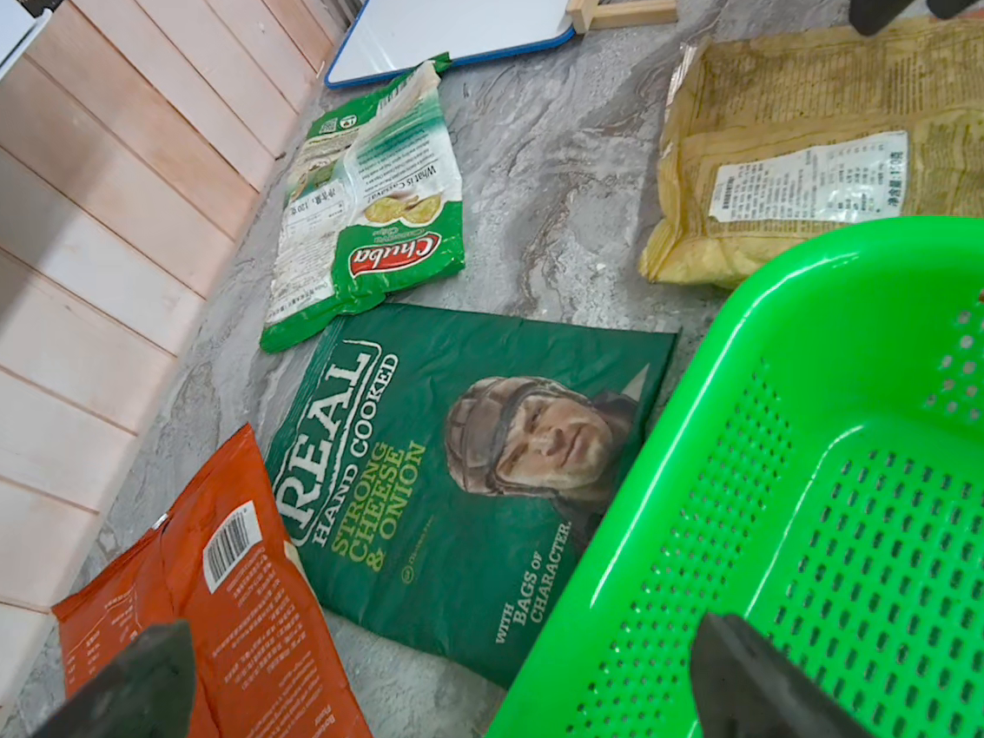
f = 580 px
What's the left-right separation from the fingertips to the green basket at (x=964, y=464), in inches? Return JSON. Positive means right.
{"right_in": 8.5}
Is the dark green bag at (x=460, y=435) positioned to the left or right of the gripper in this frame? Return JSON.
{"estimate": "right"}
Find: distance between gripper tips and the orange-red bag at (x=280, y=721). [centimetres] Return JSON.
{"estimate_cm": 26.9}
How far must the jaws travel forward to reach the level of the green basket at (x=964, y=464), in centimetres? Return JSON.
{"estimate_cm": 12.6}
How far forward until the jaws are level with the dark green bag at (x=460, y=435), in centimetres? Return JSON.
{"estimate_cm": 21.6}
